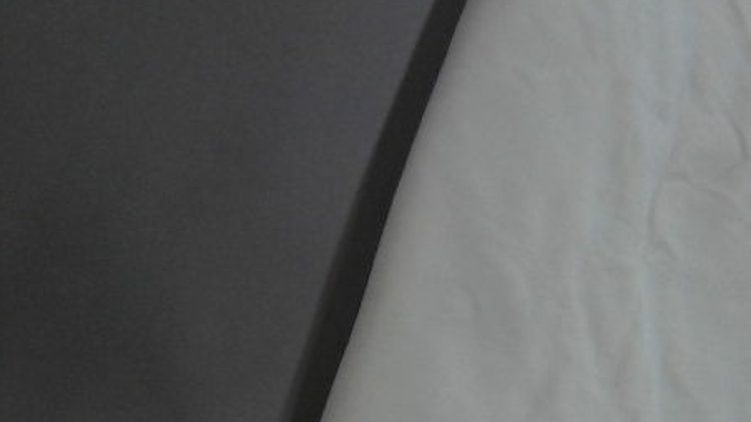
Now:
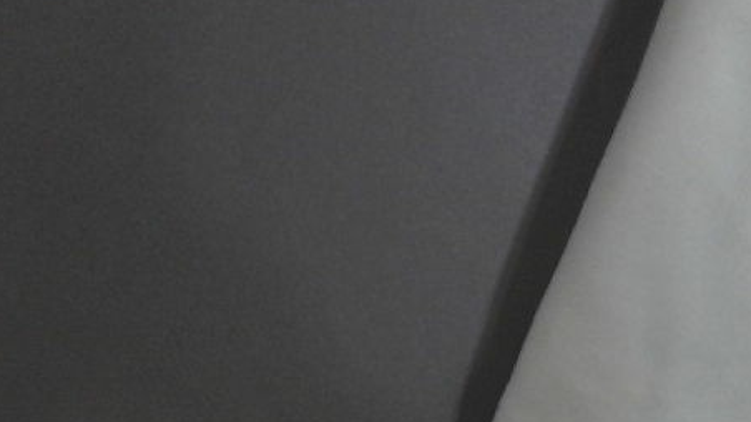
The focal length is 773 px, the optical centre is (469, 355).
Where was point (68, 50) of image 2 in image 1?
out of view
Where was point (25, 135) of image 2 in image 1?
out of view
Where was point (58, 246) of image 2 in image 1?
out of view
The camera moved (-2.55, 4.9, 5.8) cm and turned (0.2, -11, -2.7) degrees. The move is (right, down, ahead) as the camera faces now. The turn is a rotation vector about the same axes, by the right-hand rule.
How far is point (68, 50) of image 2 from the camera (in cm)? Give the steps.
Match in image 1: out of view, so can't triangulate
Depth by eye ≈ 12.8 cm
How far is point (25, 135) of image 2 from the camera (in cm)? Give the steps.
Match in image 1: out of view, so can't triangulate
Depth by eye ≈ 12.7 cm
